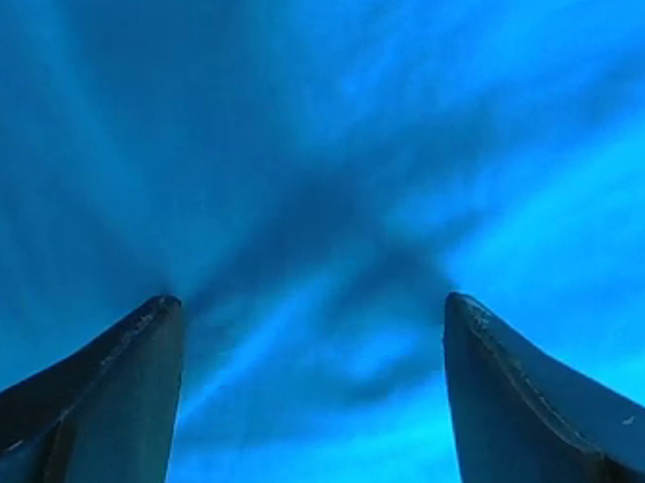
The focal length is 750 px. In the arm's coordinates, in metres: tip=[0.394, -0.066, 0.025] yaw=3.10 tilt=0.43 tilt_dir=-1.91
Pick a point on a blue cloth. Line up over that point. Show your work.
Blue cloth: pixel (560, 63)
Going straight down, the gripper lands at: (307, 303)
Offset right in the image ≈ 0.046 m
Offset up in the image ≈ 0.049 m
Image right, in the arm's axes = (cos(yaw), sin(yaw)) = (cos(3.10), sin(3.10)) = (-0.999, 0.042)
Image up, in the arm's axes = (-sin(yaw), cos(yaw)) = (-0.042, -0.999)
Move = offset right * image right + offset up * image up = 0.046 * (-0.999, 0.042) + 0.049 * (-0.042, -0.999) = (-0.048, -0.047) m
New position = tip + move = (0.394, -0.066) + (-0.048, -0.047) = (0.346, -0.113) m
Length of the move = sqrt((-0.048)^2 + (-0.047)^2) = 0.067 m
Lined up before the move (within 0.02 m)? 0.067 >= 0.02, so no
